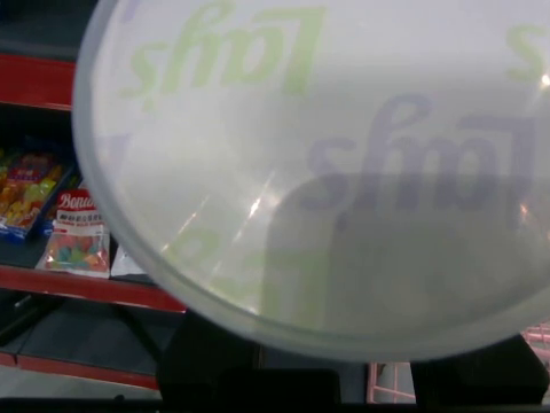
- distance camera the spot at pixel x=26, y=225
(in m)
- Roughly 0.701 m.
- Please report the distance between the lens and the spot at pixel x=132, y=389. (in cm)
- 97.7 cm from the camera.
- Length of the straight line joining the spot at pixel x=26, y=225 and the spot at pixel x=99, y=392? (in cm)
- ~53.7 cm
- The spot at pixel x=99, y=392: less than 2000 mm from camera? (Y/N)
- Y
